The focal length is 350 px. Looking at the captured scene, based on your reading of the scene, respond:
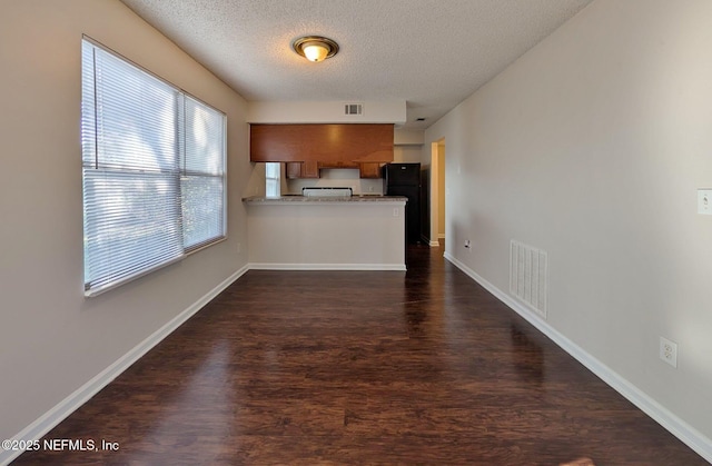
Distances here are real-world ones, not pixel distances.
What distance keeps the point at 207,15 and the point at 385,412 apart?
2.70m

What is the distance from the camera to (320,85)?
396 centimetres

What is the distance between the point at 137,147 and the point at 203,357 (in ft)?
4.85

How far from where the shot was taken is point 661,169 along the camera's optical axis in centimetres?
172

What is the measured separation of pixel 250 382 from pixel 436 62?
10.00 feet

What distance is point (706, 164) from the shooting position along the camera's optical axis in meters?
1.50

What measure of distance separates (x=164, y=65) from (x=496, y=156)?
3.14m

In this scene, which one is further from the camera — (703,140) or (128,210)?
(128,210)

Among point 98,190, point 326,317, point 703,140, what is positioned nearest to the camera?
point 703,140

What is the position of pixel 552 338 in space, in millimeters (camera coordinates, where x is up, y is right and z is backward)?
(-798, 1483, -2662)

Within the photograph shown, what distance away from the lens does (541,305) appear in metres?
2.85

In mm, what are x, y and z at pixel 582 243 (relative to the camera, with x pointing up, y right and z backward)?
(-66, 1489, -2318)

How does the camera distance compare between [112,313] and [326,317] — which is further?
[326,317]

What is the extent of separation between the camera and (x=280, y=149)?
4867mm

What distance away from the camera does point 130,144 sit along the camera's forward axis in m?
2.27

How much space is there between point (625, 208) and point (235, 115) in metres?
3.99

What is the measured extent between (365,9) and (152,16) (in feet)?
4.72

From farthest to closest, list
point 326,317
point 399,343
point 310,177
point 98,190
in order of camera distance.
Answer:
point 310,177 > point 326,317 > point 399,343 > point 98,190

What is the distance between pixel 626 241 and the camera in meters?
1.94

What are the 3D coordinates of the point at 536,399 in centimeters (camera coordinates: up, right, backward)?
(-90, 98, -190)

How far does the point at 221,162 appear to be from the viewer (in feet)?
12.8

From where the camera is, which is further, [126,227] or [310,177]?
[310,177]

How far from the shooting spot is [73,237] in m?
1.85
